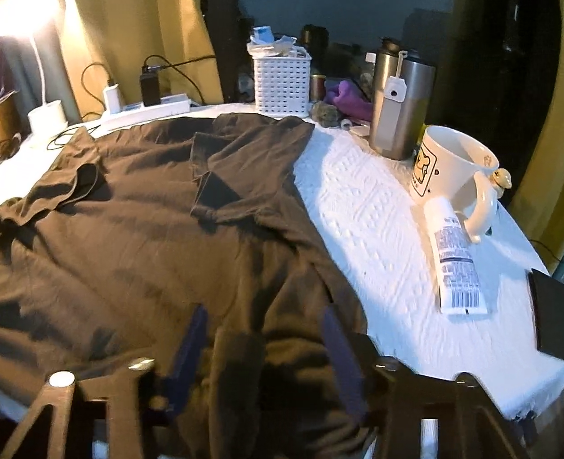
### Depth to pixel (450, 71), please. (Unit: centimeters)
It's 64.7 cm away.

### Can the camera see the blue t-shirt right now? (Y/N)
N

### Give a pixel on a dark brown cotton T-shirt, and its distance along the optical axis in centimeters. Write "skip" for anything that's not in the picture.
(141, 247), 22.6 cm

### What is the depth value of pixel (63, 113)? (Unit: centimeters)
Its depth is about 45.4 cm.

